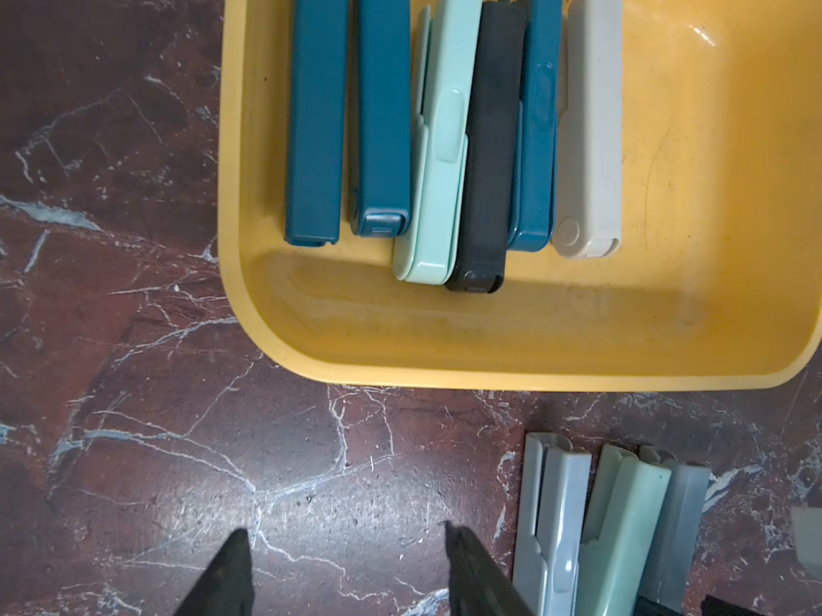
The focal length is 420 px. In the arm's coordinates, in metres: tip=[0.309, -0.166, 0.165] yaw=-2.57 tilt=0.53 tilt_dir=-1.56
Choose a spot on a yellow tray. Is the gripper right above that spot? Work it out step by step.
Yellow tray: pixel (722, 338)
Spot straight below the gripper: (271, 396)
Gap right in the image ≈ 0.299 m
Gap up in the image ≈ 0.025 m
Image right, in the arm's axes = (cos(yaw), sin(yaw)) = (cos(-2.57), sin(-2.57)) = (-0.841, -0.541)
Image up, in the arm's axes = (-sin(yaw), cos(yaw)) = (0.541, -0.841)
Move = gap right × image right + gap up × image up = 0.299 × (-0.841, -0.541) + 0.025 × (0.541, -0.841) = (-0.238, -0.183) m
New position = tip + move = (0.309, -0.166) + (-0.238, -0.183) = (0.071, -0.349) m
Distance to move = √((-0.238)² + (-0.183)²) = 0.300 m
Lined up (within 0.02 m)? 0.300 ≥ 0.02, so no
